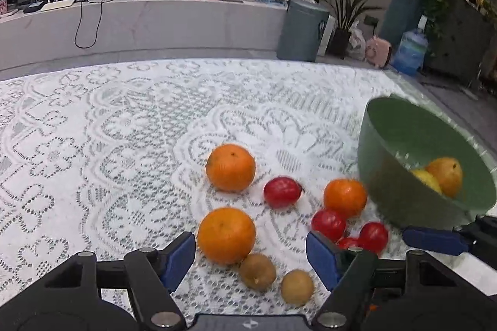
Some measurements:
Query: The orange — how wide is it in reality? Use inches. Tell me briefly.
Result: 1.7 in
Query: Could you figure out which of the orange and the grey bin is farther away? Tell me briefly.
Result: Looks like the grey bin.
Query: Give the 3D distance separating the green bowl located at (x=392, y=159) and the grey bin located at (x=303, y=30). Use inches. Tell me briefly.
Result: Roughly 59.8 in in a straight line.
